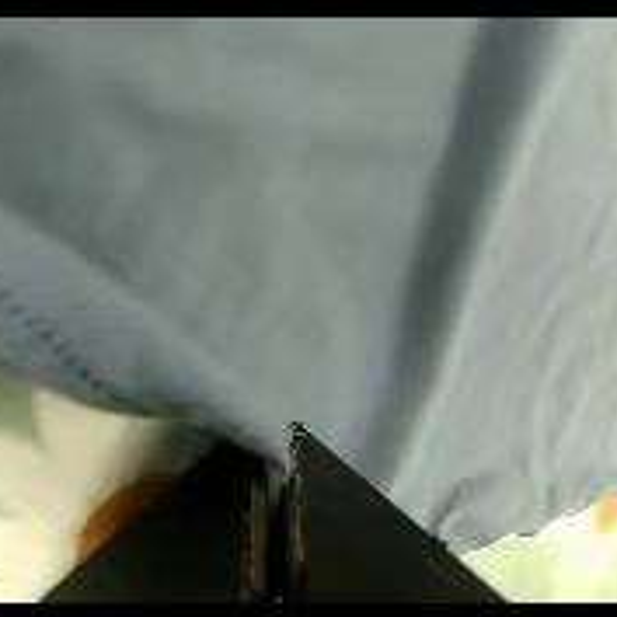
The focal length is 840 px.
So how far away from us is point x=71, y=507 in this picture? 202 millimeters
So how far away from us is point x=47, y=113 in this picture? 168 millimeters
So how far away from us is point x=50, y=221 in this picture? 177 millimeters
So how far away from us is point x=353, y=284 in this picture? 251 millimeters
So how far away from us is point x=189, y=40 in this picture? 185 millimeters
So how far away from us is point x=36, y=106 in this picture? 166 millimeters
